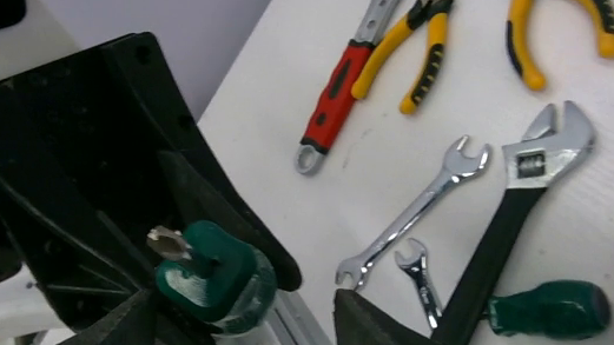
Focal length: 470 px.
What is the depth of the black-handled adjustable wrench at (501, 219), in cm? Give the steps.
True span ≈ 15.4 cm
Endpoints: (443, 312), (575, 104)
Span in pixels = √((575 - 443)² + (312 - 104)²) = 246 px
Depth = focal length · true span / span in pixels = 470 · 15.4 / 246 = 29.4 cm
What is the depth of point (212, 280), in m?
0.134
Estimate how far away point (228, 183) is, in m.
0.183
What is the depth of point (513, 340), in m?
0.287
